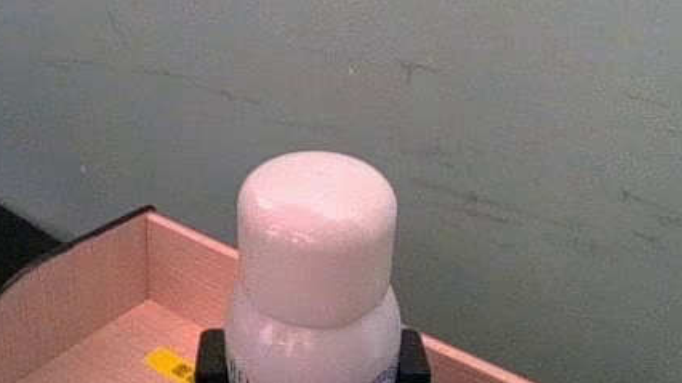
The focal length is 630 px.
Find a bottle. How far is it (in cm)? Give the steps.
Location: (311, 327)
Opposite edges: (227, 321), (400, 316)
Size in pixels = √((400 − 227)² + (321 − 316)²) = 173 px
Real size ≈ 3.8 cm
Depth = focal length × real size / size in pixels = 630 × 3.8 / 173 = 13.8 cm
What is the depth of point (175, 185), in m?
0.451
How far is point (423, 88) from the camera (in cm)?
31.2
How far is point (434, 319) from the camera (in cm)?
34.8
